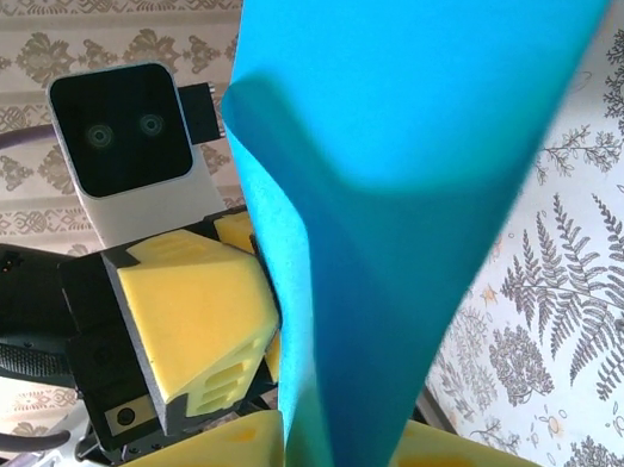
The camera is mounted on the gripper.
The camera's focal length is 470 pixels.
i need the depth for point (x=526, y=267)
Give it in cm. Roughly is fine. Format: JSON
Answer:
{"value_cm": 28}
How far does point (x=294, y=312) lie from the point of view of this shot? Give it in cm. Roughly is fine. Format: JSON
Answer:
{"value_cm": 8}
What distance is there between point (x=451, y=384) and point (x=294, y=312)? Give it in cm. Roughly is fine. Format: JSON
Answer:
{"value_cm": 38}
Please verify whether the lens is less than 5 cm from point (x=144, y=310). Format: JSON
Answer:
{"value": false}
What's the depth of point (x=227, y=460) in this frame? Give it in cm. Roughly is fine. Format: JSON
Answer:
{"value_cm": 7}
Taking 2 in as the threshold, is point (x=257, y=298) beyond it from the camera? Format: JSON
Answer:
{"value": true}
